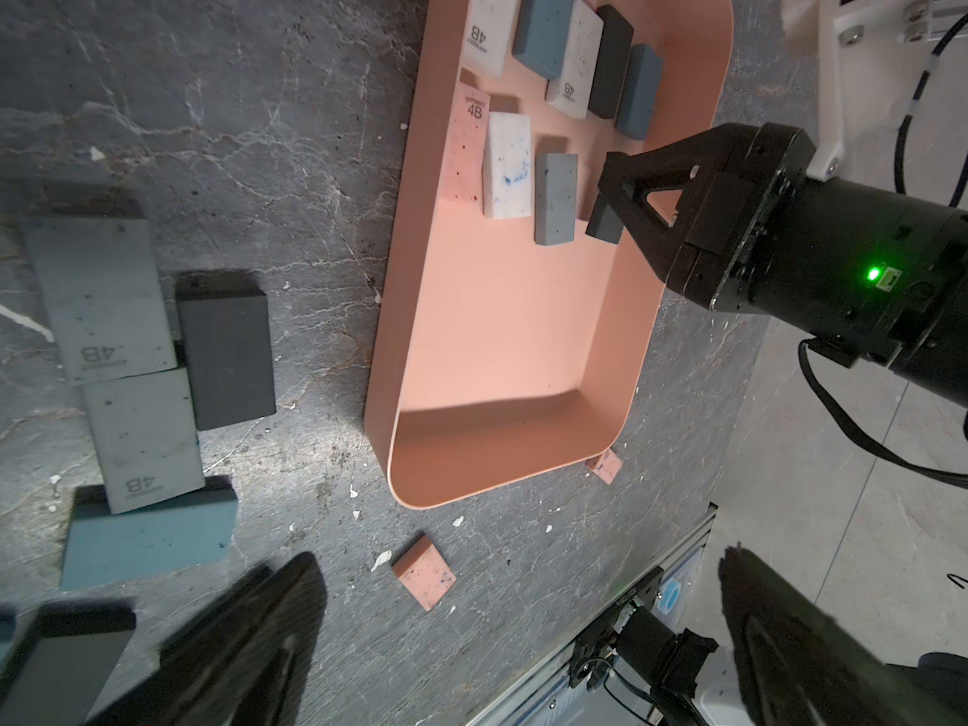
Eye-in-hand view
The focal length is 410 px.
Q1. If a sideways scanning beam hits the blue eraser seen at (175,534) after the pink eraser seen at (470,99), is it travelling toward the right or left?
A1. Left.

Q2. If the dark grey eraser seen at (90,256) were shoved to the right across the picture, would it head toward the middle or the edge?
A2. The middle.

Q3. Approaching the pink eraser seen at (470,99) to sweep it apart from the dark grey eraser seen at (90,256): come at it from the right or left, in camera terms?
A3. Left.

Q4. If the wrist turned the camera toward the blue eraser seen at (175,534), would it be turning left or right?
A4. Left.

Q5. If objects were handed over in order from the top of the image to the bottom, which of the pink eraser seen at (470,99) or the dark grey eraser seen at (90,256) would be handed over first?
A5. The pink eraser.

